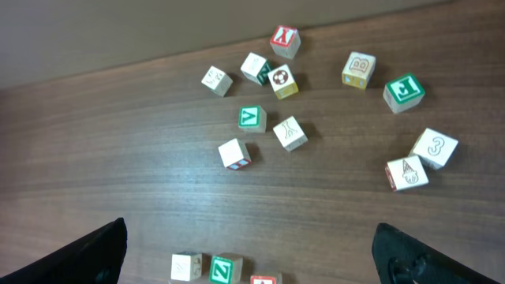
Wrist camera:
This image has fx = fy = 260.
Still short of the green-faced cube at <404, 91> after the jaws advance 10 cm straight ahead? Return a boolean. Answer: True
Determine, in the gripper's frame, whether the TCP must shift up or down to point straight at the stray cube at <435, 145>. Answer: For pointing at the stray cube at <435, 145>, the required vertical shift in the gripper's own frame is down.
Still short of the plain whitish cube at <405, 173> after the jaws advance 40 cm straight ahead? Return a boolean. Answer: False
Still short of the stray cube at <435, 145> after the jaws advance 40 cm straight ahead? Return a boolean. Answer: False
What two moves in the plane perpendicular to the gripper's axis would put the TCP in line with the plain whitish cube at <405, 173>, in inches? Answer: It's 6.3 in to the right and 2.7 in down in the gripper's frame.
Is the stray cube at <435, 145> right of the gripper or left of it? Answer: Right!
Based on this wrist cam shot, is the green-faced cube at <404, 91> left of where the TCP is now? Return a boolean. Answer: False
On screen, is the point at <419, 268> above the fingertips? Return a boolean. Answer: False.
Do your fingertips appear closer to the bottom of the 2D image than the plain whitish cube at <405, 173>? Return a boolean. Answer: True.
